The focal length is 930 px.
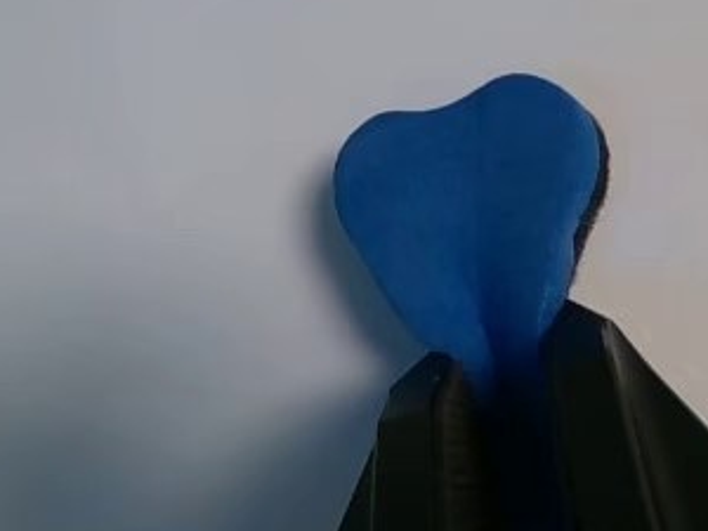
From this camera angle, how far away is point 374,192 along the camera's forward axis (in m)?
0.137

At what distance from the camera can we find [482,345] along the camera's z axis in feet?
0.408

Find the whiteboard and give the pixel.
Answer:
(55, 71)

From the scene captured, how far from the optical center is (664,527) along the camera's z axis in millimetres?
79

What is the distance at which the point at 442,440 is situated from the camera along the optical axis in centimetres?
10.1

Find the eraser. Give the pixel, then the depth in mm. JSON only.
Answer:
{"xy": [466, 206], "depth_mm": 130}

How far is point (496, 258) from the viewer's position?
12.5 cm

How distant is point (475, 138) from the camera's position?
0.437ft
